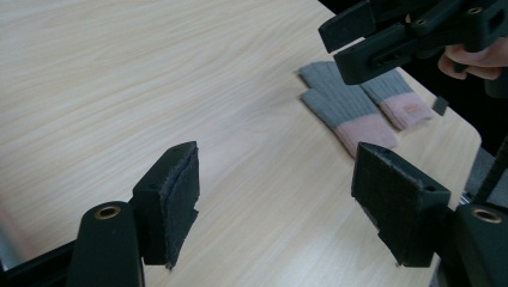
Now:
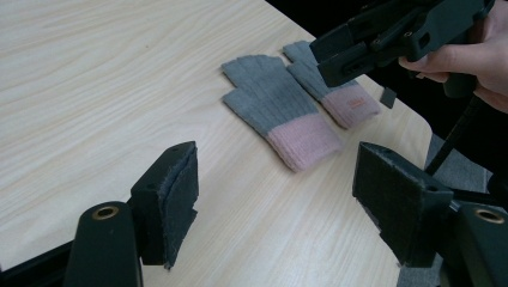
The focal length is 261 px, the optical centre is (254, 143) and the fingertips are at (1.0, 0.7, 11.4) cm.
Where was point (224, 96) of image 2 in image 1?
[301, 94]
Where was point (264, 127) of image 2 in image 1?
[334, 122]
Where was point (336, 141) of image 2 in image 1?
[392, 139]
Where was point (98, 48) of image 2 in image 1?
[207, 50]
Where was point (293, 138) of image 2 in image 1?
[358, 133]
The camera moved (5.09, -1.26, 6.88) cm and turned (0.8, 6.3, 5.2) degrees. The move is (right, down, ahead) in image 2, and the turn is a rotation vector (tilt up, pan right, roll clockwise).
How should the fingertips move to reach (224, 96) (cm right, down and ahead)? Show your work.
Same point in image 1: (301, 94)
Lens distortion: small
Without the rotation = (301, 94) rotated by (-0.8, -6.3, -5.2) degrees = (267, 96)
Disparity in x = 267 - 224 = 43 px
Pixels from centre = 267 - 254 = 13 px
Depth = (focal length · move right - pixels from centre · move ahead) / disparity = (261 · 5.09 - 13 · 6.88) / 43 = (1328.49 - 89.44) / 43 = 1239.05 / 43 = 28.8 cm
Right of the camera = (x - centre x) · depth / focal length = (224 - 254) · 28.8 / 261 = -3.3 cm
Down from the camera = (y - centre y) · depth / focal length = (96 - 143) · 28.8 / 261 = -5.2 cm
Offset = (right, down, depth) - fingertips = (-3.3, -5.2, 28.8) - (1.0, 0.7, 11.4) = (-4.3, -5.9, 17.4) cm
If I closed now, would that point be between the fingertips? no
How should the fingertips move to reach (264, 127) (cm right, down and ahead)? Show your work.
Same point in image 1: (334, 122)
Lens distortion: small
Without the rotation = (334, 122) rotated by (-0.8, -6.3, -5.2) degrees = (301, 120)
Disparity in x = 301 - 264 = 37 px
Pixels from centre = 301 - 254 = 47 px
Depth = (focal length · move right - pixels from centre · move ahead) / disparity = (261 · 5.09 - 47 · 6.88) / 37 = (1328.49 - 323.36) / 37 = 1005.13 / 37 = 27.2 cm
Right of the camera = (x - centre x) · depth / focal length = (264 - 254) · 27.2 / 261 = 1.0 cm
Down from the camera = (y - centre y) · depth / focal length = (127 - 143) · 27.2 / 261 = -1.7 cm
Offset = (right, down, depth) - fingertips = (1.0, -1.7, 27.2) - (1.0, 0.7, 11.4) = (0.0, -2.4, 15.8) cm
If I closed now, would that point be between the fingertips? no
